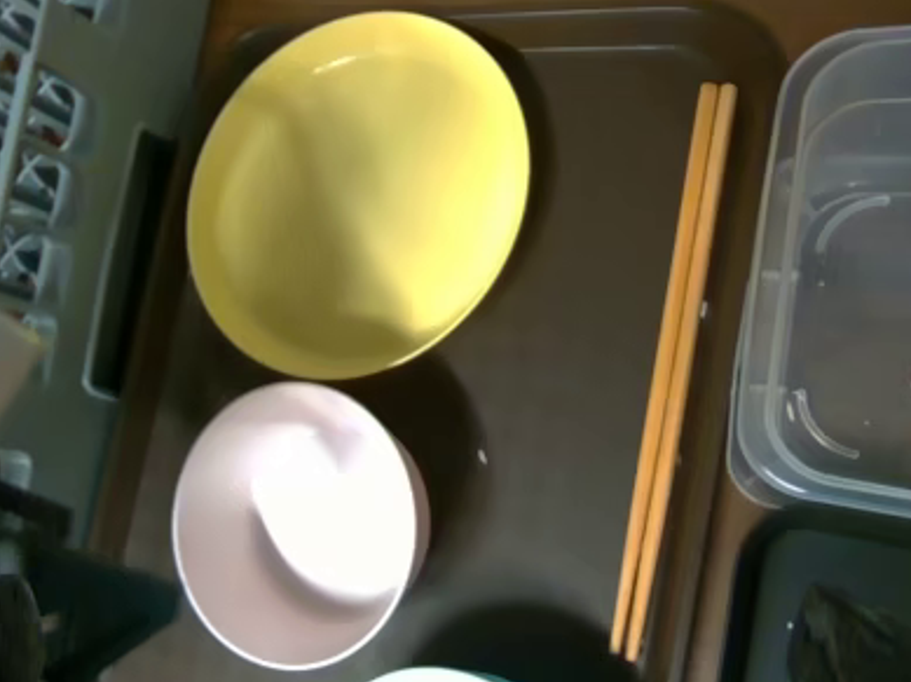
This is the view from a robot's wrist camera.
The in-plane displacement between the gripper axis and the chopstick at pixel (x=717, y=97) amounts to 13 centimetres to the right and 4 centimetres up.
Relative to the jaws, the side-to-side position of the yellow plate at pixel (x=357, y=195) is 3 centimetres to the left.
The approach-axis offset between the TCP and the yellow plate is 32 centimetres.
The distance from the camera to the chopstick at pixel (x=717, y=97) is 32 centimetres.
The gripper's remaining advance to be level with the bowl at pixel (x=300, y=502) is 24 centimetres.
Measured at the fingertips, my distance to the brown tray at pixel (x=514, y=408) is 25 centimetres.
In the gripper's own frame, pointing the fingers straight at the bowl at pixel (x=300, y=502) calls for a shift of 5 centimetres to the left and 14 centimetres down.
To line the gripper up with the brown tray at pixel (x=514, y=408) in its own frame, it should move 5 centimetres to the right and 9 centimetres down.
